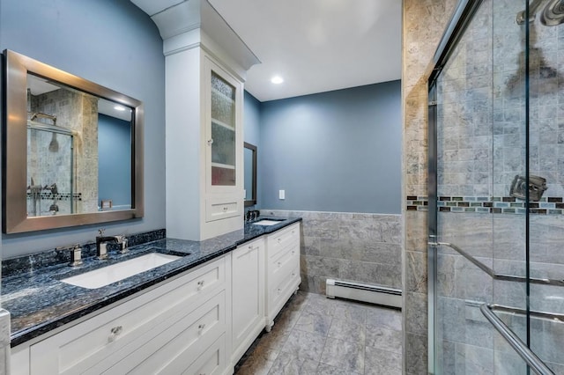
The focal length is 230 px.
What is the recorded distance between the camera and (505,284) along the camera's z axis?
47.8 inches

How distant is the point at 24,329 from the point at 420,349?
1841mm

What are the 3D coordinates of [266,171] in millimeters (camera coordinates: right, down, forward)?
(-213, -226, 3213)

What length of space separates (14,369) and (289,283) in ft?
7.13

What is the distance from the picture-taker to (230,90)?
2.09m

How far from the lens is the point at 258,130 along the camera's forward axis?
3221 millimetres

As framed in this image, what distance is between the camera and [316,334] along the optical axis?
2.04 metres

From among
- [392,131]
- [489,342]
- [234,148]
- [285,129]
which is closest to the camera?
[489,342]

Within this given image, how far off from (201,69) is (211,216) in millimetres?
1081

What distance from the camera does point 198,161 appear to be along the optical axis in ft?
5.47

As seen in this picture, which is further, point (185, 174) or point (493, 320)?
point (185, 174)

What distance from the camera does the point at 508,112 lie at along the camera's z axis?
3.91 feet

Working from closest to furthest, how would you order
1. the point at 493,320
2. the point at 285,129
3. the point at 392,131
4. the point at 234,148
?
the point at 493,320, the point at 234,148, the point at 392,131, the point at 285,129

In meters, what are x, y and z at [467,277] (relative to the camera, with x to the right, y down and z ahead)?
(1.08, 0.53, 1.35)

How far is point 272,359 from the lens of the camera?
1.74 m

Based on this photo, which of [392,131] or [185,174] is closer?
[185,174]

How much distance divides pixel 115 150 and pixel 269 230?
1287mm

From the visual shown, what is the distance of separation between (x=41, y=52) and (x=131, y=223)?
0.99 metres

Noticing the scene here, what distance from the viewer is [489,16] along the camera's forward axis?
1132 mm

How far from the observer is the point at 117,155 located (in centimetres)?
147

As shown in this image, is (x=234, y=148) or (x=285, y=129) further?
(x=285, y=129)

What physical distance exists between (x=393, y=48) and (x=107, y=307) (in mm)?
2622

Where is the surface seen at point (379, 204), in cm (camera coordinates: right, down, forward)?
(113, 20, 269)
